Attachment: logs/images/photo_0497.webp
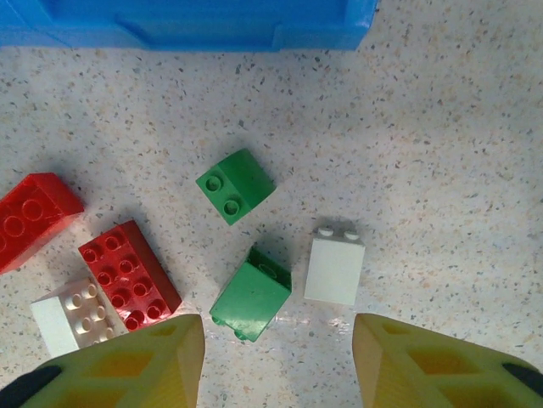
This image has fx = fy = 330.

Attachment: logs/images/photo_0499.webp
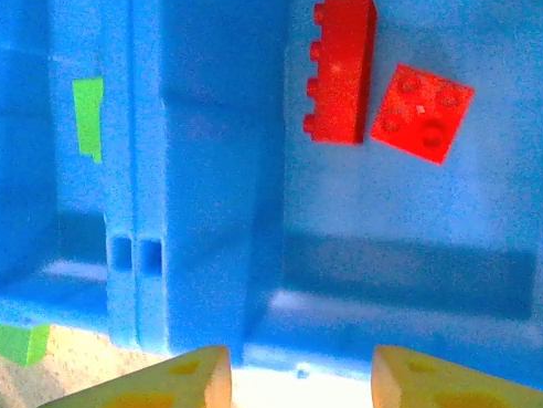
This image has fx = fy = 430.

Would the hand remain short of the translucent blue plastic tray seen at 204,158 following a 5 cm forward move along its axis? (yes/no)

Yes.

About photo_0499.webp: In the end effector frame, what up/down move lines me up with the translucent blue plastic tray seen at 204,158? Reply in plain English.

Target offset 2.2 cm up.

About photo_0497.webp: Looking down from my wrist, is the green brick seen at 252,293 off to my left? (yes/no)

Yes.

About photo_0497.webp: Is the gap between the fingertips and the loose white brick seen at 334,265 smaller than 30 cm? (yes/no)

Yes.

